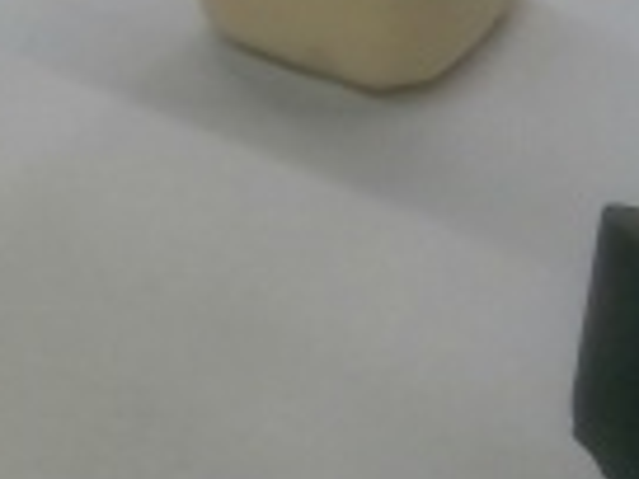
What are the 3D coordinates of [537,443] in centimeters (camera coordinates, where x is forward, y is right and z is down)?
(21.8, 4.2, 4.1)

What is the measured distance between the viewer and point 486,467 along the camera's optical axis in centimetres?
21.3

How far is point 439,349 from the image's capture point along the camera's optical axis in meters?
0.23

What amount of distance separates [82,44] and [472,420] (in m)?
0.18

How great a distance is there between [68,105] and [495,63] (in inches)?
4.99

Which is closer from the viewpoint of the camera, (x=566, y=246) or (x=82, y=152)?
(x=566, y=246)

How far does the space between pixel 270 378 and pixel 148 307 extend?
0.04 meters

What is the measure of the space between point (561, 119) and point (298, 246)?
0.282 ft

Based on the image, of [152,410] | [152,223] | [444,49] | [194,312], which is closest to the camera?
[152,410]

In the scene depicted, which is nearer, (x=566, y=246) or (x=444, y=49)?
(x=566, y=246)

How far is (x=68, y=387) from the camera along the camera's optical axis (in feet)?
0.74

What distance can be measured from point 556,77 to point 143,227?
0.13 metres

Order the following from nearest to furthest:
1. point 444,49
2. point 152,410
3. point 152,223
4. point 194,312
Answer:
point 152,410
point 194,312
point 152,223
point 444,49

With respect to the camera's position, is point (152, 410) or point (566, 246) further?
point (566, 246)

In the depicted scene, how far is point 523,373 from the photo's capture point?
0.23 meters

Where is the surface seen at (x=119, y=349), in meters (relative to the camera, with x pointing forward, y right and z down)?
(0.232, -0.046, 0.025)

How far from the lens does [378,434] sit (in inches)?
8.59

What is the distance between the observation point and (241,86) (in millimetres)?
304

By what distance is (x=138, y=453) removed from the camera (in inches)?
8.36

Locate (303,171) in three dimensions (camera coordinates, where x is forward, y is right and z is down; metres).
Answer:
(0.276, -0.005, -0.018)

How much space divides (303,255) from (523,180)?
6.2cm

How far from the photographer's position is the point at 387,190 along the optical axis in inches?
10.68

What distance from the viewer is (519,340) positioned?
0.24 m
